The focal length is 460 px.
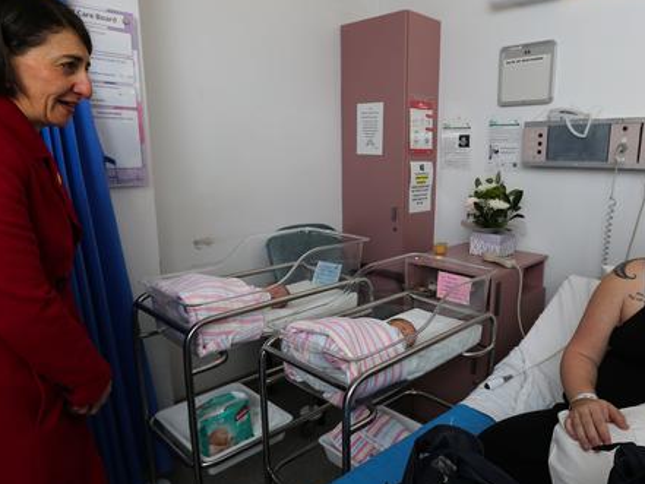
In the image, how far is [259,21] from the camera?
2362 mm

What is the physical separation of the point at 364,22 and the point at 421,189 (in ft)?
3.12

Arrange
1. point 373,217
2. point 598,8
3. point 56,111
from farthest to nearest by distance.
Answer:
point 373,217 → point 598,8 → point 56,111

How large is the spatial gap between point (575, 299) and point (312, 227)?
135 cm

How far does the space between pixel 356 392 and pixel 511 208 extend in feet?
4.46

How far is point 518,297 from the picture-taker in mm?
2054

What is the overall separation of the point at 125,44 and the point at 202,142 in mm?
576

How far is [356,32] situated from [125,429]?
2.18m

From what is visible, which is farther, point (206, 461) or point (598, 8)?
point (598, 8)

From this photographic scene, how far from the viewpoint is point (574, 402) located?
1147 mm

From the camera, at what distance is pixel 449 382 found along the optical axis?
208 centimetres

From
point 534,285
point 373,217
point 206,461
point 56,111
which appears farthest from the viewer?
point 373,217

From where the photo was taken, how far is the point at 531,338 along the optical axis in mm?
1721

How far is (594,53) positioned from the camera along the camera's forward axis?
1.89 metres

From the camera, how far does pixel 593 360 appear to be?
4.12ft

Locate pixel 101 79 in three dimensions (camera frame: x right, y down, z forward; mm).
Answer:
(-768, -573, 1725)

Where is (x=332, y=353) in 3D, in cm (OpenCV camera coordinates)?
(3, 30, 126)

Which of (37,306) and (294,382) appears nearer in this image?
(37,306)

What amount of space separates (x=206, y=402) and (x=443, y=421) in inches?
36.7

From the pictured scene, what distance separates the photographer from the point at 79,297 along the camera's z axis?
5.47 ft

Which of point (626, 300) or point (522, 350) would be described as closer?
point (626, 300)

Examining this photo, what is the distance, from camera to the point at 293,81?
2526 millimetres

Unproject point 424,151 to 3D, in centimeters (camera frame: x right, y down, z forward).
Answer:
(57, -50, 251)
